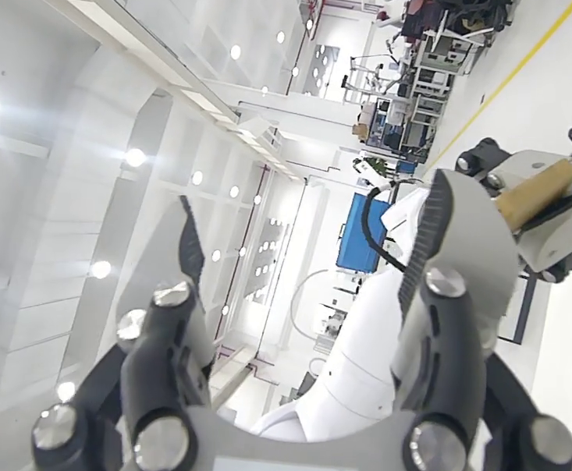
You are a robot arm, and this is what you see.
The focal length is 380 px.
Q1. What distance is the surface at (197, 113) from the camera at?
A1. That's 176.8 in.

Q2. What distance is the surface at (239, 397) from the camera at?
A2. That's 251.6 in.

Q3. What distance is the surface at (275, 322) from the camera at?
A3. That's 248.9 in.

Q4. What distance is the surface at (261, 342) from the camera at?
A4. That's 249.4 in.

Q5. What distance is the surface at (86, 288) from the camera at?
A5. That's 150.7 in.

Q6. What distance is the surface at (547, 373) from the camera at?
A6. That's 22.3 in.

